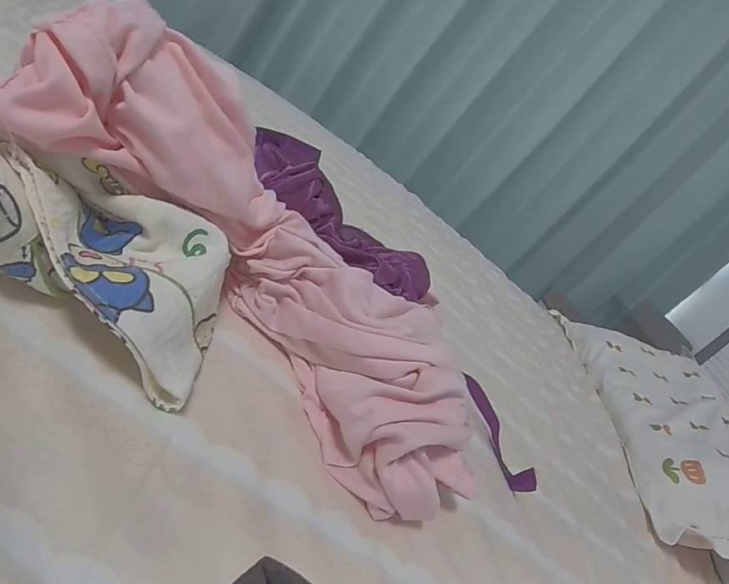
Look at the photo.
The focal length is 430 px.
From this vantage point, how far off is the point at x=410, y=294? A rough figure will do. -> Roughly 32 cm from the viewpoint.
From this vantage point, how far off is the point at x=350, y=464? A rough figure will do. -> Roughly 21 cm from the viewpoint.
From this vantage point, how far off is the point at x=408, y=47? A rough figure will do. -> Roughly 126 cm from the viewpoint.
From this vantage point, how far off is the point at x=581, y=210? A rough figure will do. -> Roughly 135 cm from the viewpoint.
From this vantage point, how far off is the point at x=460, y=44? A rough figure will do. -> Roughly 124 cm from the viewpoint.
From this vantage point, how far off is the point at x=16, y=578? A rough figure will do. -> Roughly 8 cm from the viewpoint.
